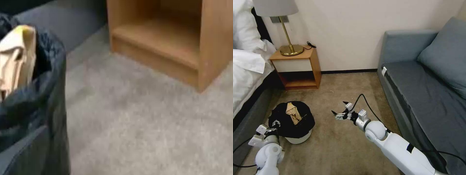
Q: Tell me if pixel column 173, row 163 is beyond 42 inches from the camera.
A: no
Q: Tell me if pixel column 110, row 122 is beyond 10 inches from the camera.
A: yes
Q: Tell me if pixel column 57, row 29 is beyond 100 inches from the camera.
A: no
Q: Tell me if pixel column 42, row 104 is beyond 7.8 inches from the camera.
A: yes
